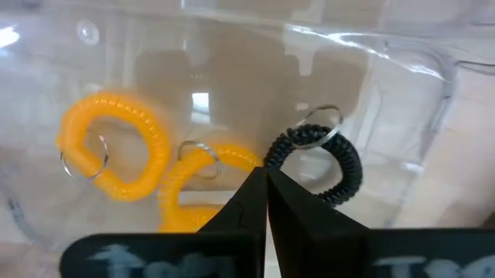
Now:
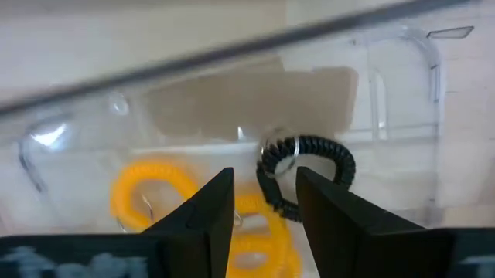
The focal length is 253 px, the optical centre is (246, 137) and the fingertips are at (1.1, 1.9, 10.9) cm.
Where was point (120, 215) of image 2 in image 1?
[65, 147]
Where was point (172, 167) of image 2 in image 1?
[145, 113]
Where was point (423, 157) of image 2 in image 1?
[396, 185]
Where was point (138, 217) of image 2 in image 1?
[89, 157]
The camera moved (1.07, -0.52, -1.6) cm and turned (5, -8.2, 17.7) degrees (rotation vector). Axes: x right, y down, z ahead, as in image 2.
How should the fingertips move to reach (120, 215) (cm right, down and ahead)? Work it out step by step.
Match in image 1: (65, 147)
Lens distortion: small
Corrected for the turn = (65, 147) rotated by (-5, 8.2, -17.7) degrees = (126, 213)
Parallax in x = 126 - 120 = 6 px, too small to triangulate
Estimated depth ≈ 14.9 cm
Right of the camera = (x - centre x) * depth / focal length = (120 - 246) * 14.9 / 253 = -7.4 cm
Down from the camera = (y - centre y) * depth / focal length = (215 - 137) * 14.9 / 253 = 4.6 cm
From the fingertips = (right, down, depth) - fingertips = (-7.4, 4.6, 14.9) - (1.1, 1.9, 10.9) = (-8.5, 2.7, 4.0) cm
Between the fingers? no
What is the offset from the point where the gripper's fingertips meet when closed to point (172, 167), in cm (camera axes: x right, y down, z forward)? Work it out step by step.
Match in image 1: (145, 113)
Lens distortion: small, but the parallax is too slight for a reliable depth
Estimated depth ≈ 14.2 cm
Right of the camera = (x - centre x) * depth / focal length = (172 - 246) * 14.2 / 253 = -4.2 cm
Down from the camera = (y - centre y) * depth / focal length = (167 - 137) * 14.2 / 253 = 1.7 cm
From the fingertips = (right, down, depth) - fingertips = (-4.2, 1.7, 14.2) - (1.1, 1.9, 10.9) = (-5.3, -0.2, 3.3) cm
Between the fingers? no
